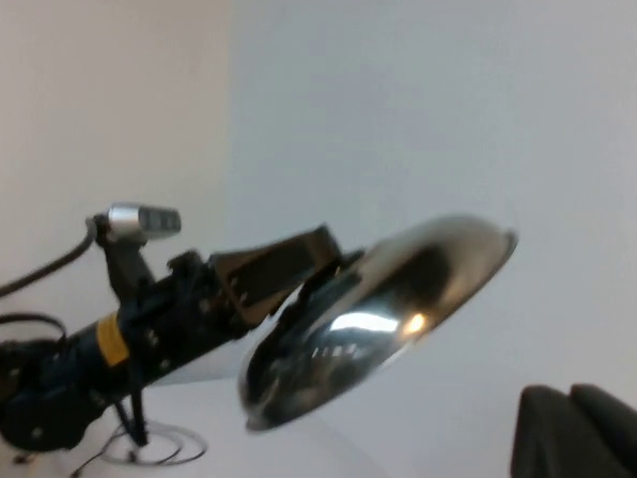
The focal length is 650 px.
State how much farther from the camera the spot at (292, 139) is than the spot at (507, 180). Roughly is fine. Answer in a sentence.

It's 42 centimetres farther away.

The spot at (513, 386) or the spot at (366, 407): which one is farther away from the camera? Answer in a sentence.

The spot at (366, 407) is more distant.

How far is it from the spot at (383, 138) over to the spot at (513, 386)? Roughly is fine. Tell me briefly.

Around 39 centimetres.

